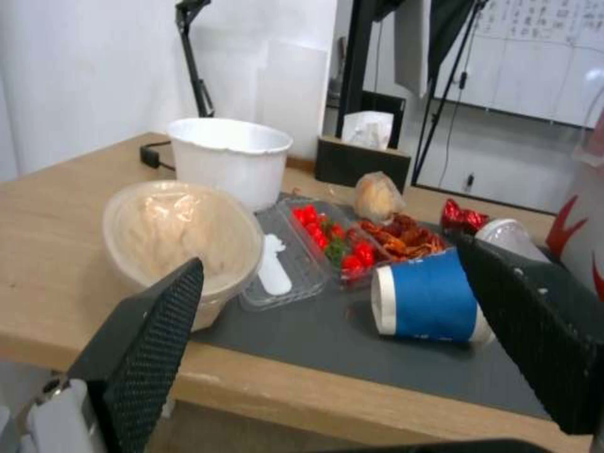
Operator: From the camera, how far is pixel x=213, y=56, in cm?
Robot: About 77.9 centimetres
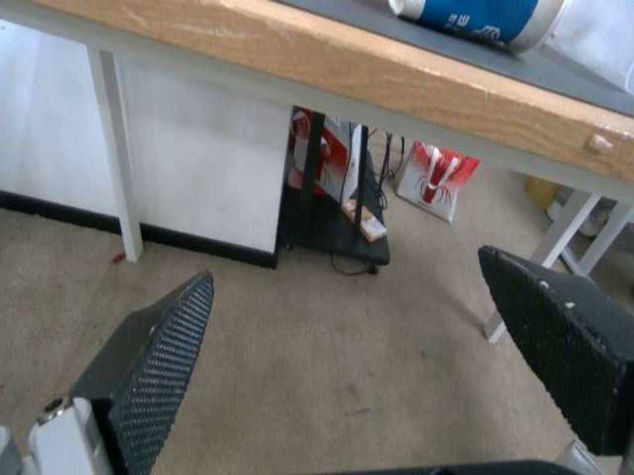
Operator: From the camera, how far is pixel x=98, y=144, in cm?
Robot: About 89.2 centimetres
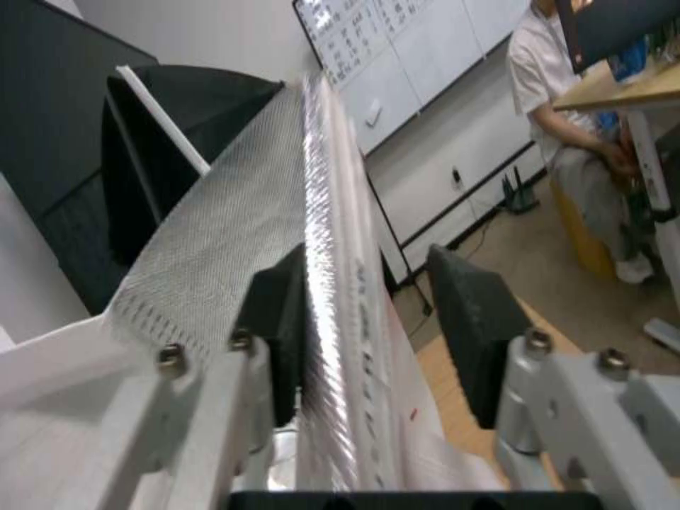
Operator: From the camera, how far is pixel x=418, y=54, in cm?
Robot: About 223.8 centimetres
